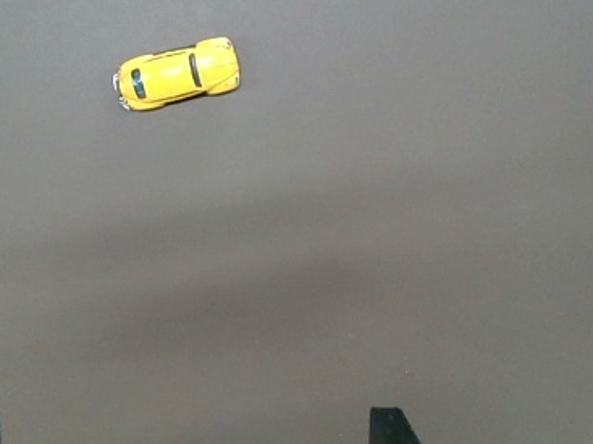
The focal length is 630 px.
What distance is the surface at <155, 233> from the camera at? 58.1 centimeters.
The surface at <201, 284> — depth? 59.8 centimeters.
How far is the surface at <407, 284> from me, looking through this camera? 62.5 centimeters.
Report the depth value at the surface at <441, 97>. 58.4 centimeters.
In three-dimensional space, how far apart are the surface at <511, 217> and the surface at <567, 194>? 5.7 centimeters.
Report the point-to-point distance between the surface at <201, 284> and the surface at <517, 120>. 33.3 centimeters.
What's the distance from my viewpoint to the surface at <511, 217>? 62.1 centimeters.
